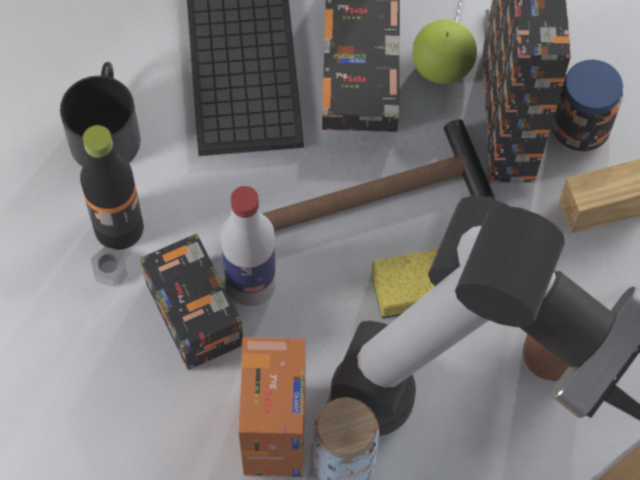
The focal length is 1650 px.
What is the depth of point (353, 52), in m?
2.049
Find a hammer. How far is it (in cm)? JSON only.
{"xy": [395, 183], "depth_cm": 199.2}
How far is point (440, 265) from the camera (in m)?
1.538
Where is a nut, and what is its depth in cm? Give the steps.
Pixel: (105, 257)
Edges: (104, 247), (113, 286)
Apparent size = √((113 - 104)² + (286 - 247)²) = 40 px
Actual size ≈ 4.8 cm
Distance = focal length × actual size / apparent size = 1650 × 4.8 / 40 = 198.0 cm
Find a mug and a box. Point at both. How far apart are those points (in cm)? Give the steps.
Mug: pixel (100, 109), depth ≈ 205.1 cm
Box: pixel (361, 65), depth ≈ 204.2 cm
Offset in the image plane ≈ 32.8 cm
Depth offset = 205.1 - 204.2 = 0.9 cm
Total distance = √(offset in the image plane² + depth offset²) = √(32.8² + 0.9²) = 32.8 cm
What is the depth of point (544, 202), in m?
2.011
